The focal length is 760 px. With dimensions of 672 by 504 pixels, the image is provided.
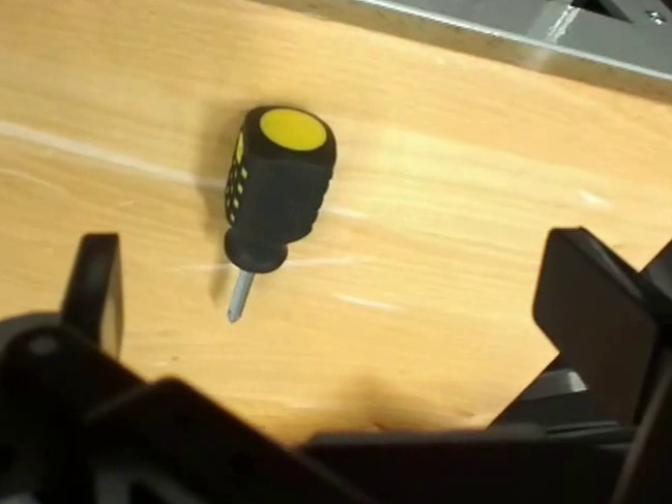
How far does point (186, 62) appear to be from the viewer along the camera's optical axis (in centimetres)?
22.7

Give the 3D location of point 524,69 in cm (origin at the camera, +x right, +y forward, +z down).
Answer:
(5.9, 25.0, -5.8)

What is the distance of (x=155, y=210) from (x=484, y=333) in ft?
0.52

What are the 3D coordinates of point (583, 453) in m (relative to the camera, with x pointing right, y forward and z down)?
(0.030, 0.101, 0.025)

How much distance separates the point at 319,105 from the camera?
247mm

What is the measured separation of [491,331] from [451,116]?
0.401ft

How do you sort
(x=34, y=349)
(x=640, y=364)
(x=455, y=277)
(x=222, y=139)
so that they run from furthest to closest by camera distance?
(x=455, y=277)
(x=222, y=139)
(x=640, y=364)
(x=34, y=349)

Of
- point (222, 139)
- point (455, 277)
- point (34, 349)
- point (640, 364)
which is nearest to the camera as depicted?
point (34, 349)

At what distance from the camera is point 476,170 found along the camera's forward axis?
277 mm

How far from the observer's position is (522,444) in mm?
101

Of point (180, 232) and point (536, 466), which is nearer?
point (536, 466)

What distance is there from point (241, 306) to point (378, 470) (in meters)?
0.20

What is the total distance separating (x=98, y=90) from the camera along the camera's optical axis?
229 millimetres

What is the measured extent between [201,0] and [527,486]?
6.61 inches

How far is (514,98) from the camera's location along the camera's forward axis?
0.844 feet

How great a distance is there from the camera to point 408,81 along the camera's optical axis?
24.6cm

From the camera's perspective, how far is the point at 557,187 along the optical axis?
0.29 metres

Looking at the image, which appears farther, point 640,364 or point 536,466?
point 640,364

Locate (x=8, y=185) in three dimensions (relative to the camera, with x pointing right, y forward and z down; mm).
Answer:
(-114, 250, -23)

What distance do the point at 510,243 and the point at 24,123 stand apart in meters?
0.19

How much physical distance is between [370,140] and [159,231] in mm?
84

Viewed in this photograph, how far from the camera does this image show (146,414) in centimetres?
8.9
